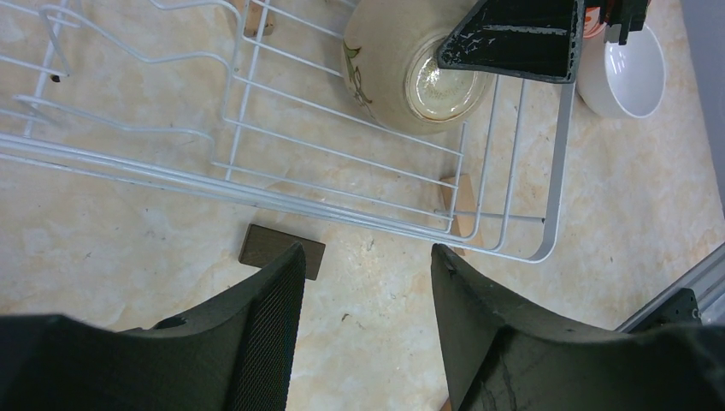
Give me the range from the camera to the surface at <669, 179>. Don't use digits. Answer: Five hundred twenty-one millimetres.
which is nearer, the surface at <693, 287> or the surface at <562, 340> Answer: The surface at <562, 340>.
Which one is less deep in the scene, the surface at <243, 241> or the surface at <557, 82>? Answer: The surface at <557, 82>.
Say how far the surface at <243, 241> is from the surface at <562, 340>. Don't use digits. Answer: Two hundred fifty-nine millimetres.
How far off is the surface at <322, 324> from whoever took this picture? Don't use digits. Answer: Three hundred four millimetres.
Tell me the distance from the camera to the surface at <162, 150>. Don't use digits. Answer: Two hundred fifty-eight millimetres.
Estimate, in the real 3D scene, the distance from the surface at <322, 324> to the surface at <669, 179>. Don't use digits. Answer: Five hundred thirty-three millimetres.
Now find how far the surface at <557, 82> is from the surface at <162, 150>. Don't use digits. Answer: Two hundred fifty-two millimetres.
